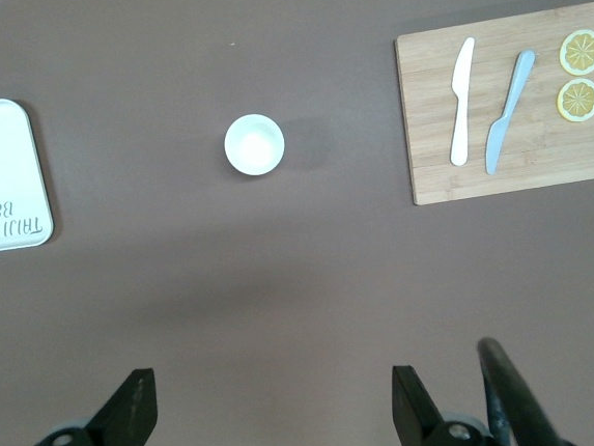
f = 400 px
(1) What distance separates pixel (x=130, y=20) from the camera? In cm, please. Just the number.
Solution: 57.4
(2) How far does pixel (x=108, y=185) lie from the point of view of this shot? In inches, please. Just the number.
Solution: 24.0
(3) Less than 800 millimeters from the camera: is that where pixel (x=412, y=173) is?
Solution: Yep.
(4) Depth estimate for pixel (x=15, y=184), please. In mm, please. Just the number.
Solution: 609
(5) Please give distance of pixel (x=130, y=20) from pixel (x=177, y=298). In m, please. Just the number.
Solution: 0.416
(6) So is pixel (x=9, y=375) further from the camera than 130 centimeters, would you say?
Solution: Nope.
